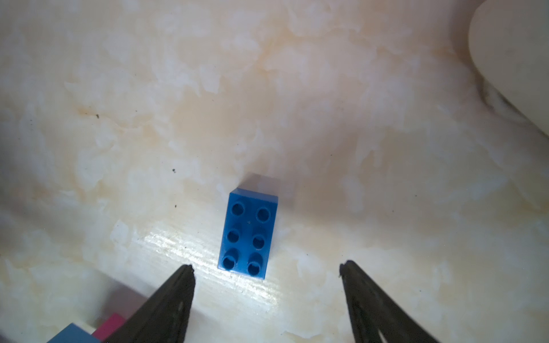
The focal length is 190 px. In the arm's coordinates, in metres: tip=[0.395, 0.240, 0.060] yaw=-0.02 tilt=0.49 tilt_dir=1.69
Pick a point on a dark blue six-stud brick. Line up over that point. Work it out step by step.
Dark blue six-stud brick: at (246, 239)
Spot straight below the gripper: (273, 249)
Offset right in the image ≈ -0.017 m
Offset up in the image ≈ 0.006 m
Image right, in the arm's axes = (cos(yaw), sin(yaw)) = (cos(-0.02), sin(-0.02)) = (1.000, -0.020)
Image up, in the arm's axes = (-sin(yaw), cos(yaw)) = (0.020, 1.000)
Move = offset right * image right + offset up * image up = -0.017 * (1.000, -0.020) + 0.006 * (0.020, 1.000) = (-0.017, 0.006) m
Target = tip + move = (0.395, 0.240) + (-0.017, 0.006) = (0.378, 0.246) m
Distance to move = sqrt((-0.017)^2 + 0.006^2) = 0.018 m
Lined up before the move (within 0.02 m)? 0.018 < 0.02, so yes
